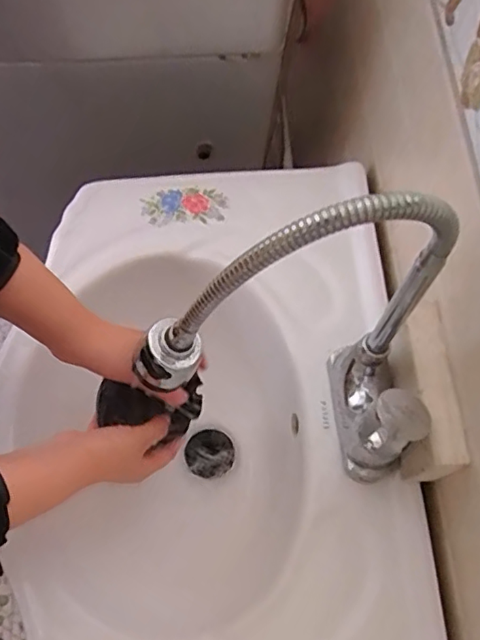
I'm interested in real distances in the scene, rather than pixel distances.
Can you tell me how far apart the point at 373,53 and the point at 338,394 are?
414mm

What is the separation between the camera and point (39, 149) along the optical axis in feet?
2.296

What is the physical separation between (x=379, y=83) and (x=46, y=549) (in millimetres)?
622

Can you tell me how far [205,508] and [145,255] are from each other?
0.961ft

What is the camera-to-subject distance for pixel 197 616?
1.493 ft

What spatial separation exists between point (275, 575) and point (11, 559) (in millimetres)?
245

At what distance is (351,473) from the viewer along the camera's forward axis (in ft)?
1.609

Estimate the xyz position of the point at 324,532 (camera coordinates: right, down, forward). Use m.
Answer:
(0.081, 0.204, 0.499)

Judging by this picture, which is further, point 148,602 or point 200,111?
point 200,111

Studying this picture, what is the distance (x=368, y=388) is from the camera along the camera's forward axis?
19.37 inches

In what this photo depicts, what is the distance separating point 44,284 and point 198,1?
390mm

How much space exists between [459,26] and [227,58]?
0.272 meters

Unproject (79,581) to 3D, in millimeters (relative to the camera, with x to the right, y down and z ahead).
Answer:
(-149, 243, 464)

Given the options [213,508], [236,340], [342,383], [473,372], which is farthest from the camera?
[236,340]

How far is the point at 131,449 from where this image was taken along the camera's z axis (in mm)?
443

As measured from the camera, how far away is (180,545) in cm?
52.8

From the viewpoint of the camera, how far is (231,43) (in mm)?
688

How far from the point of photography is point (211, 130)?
766mm

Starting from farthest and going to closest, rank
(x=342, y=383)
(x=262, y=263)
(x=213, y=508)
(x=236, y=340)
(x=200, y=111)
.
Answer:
(x=200, y=111) > (x=236, y=340) > (x=213, y=508) > (x=342, y=383) > (x=262, y=263)

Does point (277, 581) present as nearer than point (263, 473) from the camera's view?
Yes

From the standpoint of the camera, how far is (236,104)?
0.743 metres

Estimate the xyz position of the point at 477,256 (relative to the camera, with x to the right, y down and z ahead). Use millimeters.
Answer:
(180, -44, 450)

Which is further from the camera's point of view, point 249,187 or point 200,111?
point 200,111
